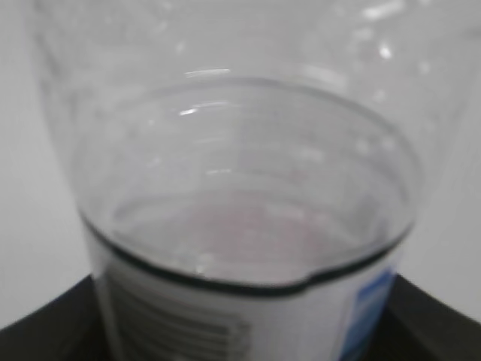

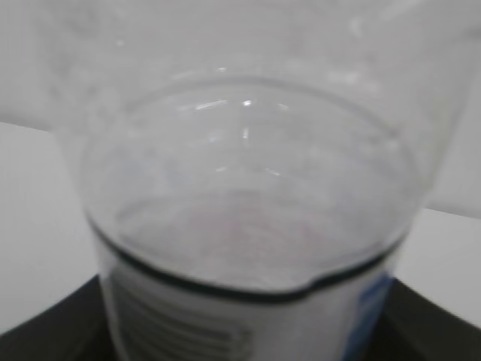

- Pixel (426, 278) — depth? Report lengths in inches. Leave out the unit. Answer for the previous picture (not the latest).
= 11.8
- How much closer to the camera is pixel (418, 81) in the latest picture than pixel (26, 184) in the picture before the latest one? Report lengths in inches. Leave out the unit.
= 3.8
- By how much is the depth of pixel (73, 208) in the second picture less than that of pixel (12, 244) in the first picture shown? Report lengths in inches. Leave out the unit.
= 3.2
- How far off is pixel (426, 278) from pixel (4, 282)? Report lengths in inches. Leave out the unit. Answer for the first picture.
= 15.9
